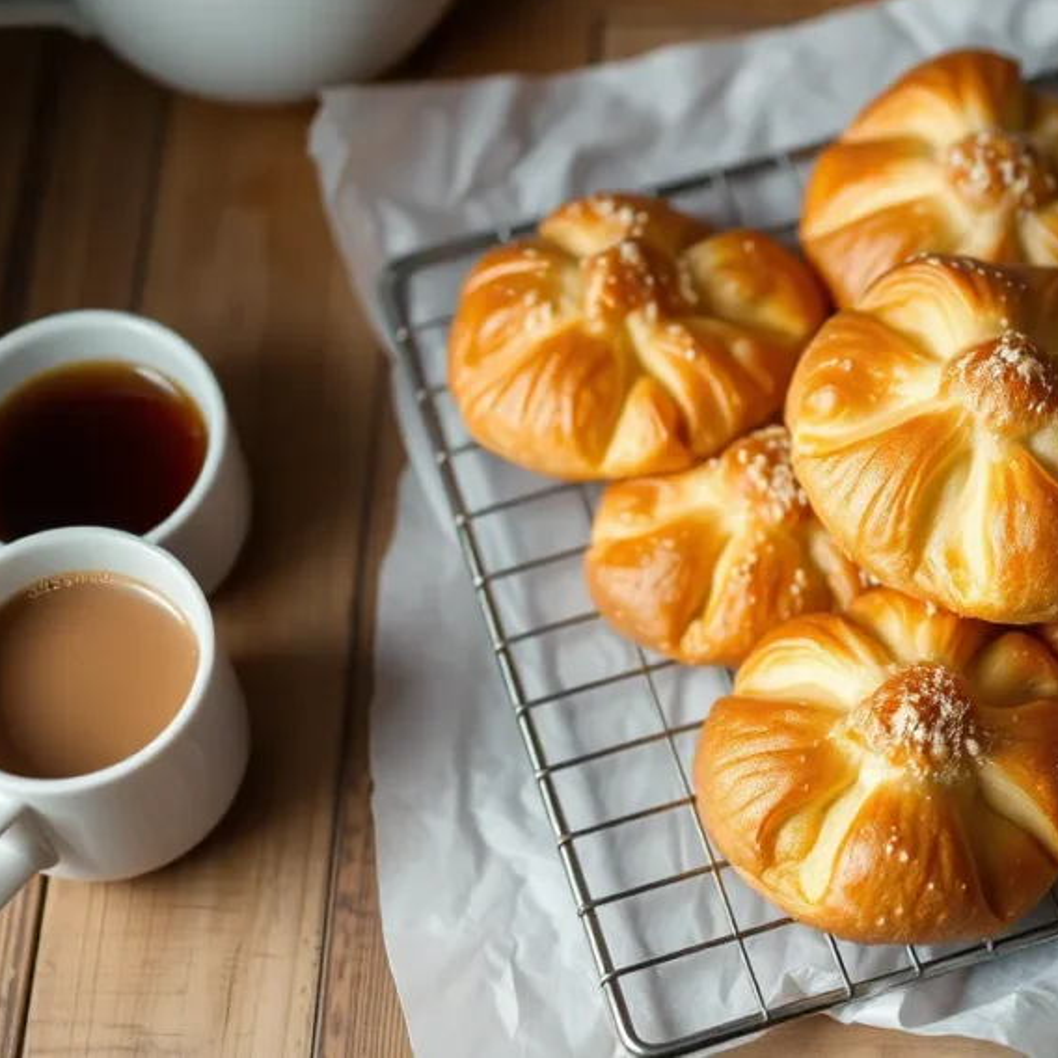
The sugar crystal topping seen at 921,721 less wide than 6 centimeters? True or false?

True.

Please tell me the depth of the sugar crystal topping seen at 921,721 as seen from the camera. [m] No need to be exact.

Approx. 0.71 meters.

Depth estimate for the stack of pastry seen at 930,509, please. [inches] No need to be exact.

Approx. 28 inches.

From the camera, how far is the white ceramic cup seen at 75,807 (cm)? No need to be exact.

Approx. 72 centimeters.

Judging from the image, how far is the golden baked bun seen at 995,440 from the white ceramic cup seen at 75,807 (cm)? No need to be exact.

Approx. 24 centimeters.

